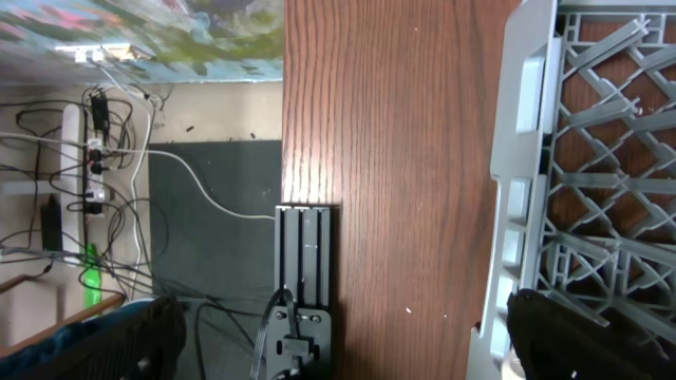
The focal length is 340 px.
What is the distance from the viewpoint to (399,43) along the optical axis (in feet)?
1.150

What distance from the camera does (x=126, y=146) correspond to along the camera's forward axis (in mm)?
1390

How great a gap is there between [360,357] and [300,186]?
0.650 feet

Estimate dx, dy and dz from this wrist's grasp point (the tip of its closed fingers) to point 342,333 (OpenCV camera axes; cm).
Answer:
(0.3, 12.2, 28.0)

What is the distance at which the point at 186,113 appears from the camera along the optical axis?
1347 mm

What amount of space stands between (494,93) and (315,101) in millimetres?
182

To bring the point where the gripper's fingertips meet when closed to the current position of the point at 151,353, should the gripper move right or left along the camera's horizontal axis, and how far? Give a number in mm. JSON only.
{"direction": "left", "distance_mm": 46}

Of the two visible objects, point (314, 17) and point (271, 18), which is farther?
point (271, 18)

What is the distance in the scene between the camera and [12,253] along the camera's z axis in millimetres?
1462

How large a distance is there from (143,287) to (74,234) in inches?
14.18

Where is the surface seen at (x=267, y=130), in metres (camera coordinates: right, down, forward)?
(-0.273, -0.227, 1.288)

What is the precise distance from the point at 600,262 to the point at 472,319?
5.00 inches

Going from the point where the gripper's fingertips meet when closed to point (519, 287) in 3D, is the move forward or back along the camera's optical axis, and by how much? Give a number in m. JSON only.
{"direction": "forward", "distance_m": 0.175}

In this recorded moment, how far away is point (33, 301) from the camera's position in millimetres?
1495

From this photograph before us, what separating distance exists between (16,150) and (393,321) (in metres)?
1.851

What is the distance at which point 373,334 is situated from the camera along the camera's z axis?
1.211 feet

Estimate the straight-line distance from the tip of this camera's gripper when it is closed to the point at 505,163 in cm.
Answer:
24.8

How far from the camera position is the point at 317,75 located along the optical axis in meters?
0.368

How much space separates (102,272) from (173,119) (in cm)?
71.7

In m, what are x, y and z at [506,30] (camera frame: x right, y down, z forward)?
(0.160, -0.155, 0.328)

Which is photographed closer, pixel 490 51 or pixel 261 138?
pixel 490 51

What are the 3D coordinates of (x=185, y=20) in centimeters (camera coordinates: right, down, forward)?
(-35.0, -38.5, 76.7)

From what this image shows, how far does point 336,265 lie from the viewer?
37.3cm

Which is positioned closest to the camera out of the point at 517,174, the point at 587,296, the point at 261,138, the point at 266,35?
the point at 517,174

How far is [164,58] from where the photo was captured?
1018 mm

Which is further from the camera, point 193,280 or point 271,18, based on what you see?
point 193,280

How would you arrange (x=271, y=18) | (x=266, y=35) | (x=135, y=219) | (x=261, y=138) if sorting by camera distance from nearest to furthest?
1. (x=271, y=18)
2. (x=266, y=35)
3. (x=261, y=138)
4. (x=135, y=219)
